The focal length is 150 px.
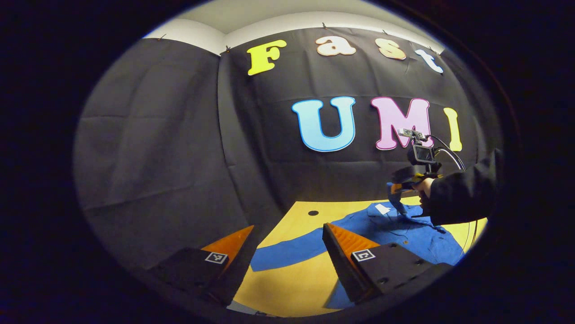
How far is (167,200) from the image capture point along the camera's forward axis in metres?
0.47

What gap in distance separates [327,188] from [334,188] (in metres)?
0.04

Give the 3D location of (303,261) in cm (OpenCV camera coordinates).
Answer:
(5.2, 31.8, 33.1)

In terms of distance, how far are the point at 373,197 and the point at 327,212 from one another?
0.30m

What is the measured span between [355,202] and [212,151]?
2.733ft

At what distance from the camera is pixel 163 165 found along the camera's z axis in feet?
1.57

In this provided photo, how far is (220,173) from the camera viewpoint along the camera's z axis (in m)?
0.75

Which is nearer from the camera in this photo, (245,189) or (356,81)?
(356,81)

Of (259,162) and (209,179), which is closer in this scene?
(209,179)

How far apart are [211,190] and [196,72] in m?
0.86

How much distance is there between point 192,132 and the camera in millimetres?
628

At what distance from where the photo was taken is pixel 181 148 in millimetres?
569

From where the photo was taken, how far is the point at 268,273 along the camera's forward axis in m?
0.29

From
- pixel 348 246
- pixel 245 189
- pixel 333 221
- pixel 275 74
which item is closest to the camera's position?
pixel 348 246

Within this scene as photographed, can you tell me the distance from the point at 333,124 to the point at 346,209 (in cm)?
45.9

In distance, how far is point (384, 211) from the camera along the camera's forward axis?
49.7 cm

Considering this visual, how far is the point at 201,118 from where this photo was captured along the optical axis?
67.4 centimetres

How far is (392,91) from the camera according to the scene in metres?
0.48

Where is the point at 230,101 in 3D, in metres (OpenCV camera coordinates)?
(-0.336, -0.445, 0.744)

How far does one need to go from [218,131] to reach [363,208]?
0.91 meters

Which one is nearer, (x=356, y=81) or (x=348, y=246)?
(x=348, y=246)

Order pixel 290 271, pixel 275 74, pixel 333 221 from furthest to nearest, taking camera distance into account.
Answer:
1. pixel 275 74
2. pixel 333 221
3. pixel 290 271

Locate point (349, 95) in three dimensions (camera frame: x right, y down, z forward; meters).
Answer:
(0.311, -0.391, 0.574)
